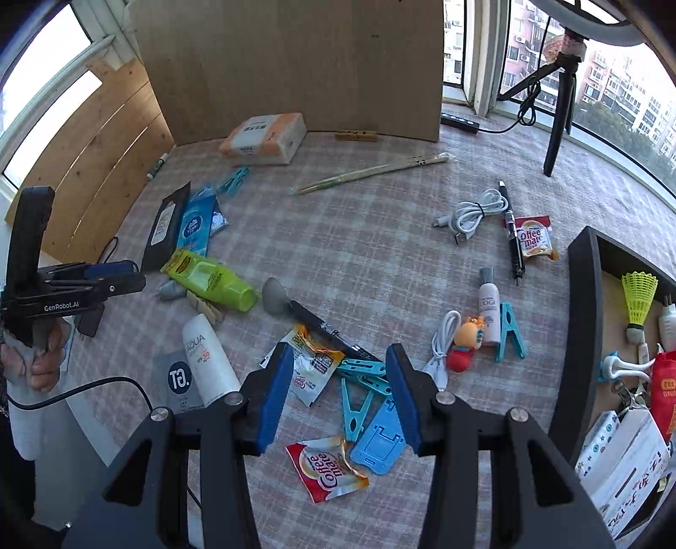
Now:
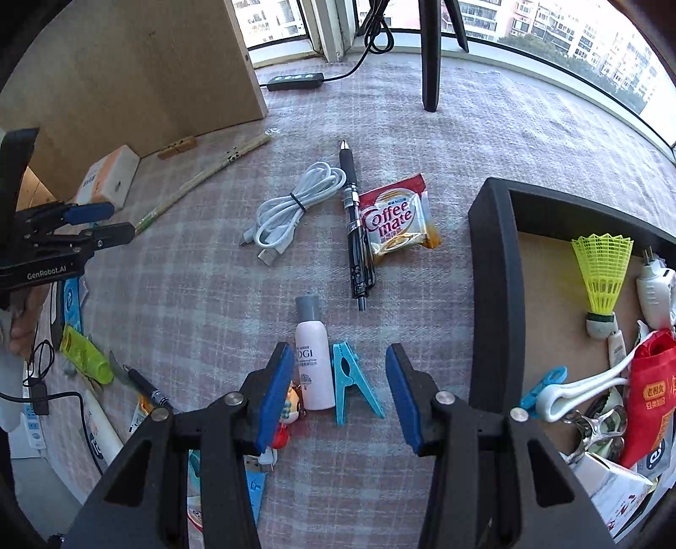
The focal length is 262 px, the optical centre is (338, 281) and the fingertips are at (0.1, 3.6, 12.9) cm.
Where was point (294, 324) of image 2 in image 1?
[475, 287]
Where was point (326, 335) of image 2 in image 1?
[498, 296]
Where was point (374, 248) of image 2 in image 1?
[523, 252]
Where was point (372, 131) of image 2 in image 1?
[515, 179]
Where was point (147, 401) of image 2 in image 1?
[308, 331]
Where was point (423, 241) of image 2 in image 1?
[550, 254]
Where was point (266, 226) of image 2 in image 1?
[462, 218]
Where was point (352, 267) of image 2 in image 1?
[514, 258]
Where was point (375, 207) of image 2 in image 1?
[522, 228]
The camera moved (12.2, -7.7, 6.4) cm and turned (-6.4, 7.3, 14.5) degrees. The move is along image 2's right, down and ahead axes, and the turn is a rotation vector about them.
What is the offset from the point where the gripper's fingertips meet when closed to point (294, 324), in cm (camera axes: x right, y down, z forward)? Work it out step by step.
Same point in image 1: (475, 287)
Lens distortion: too large to triangulate
Depth ~ 17.4 cm
Right of the camera = (x - centre x) * depth / focal length = (294 - 338) * 17.4 / 262 = -2.9 cm
Down from the camera = (y - centre y) * depth / focal length = (324 - 281) * 17.4 / 262 = 2.9 cm
From the fingertips = (right, down, depth) - fingertips = (-2.9, 2.9, 17.4) - (0.1, 3.6, 12.9) = (-3.0, -0.7, 4.5) cm
If I closed now, would that point be between the fingertips? no
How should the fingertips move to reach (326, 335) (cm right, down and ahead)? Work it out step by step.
Same point in image 1: (498, 296)
Lens distortion: too large to triangulate
Depth ~ 16.0 cm
Right of the camera = (x - centre x) * depth / focal length = (326 - 338) * 16.0 / 262 = -0.7 cm
Down from the camera = (y - centre y) * depth / focal length = (335 - 281) * 16.0 / 262 = 3.3 cm
From the fingertips = (right, down, depth) - fingertips = (-0.7, 3.3, 16.0) - (0.1, 3.6, 12.9) = (-0.8, -0.3, 3.1) cm
If I closed now, would that point be between the fingertips? no
